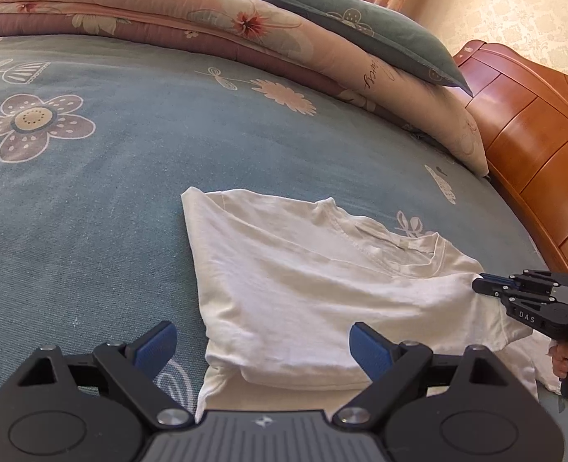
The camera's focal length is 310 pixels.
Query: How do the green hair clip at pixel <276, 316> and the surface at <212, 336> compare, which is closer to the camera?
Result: Can't see any green hair clip
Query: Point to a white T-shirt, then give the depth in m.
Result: <308, 280>, 0.259 metres
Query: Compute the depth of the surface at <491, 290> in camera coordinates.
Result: 0.310 metres
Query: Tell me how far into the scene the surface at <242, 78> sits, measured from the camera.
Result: 0.591 metres
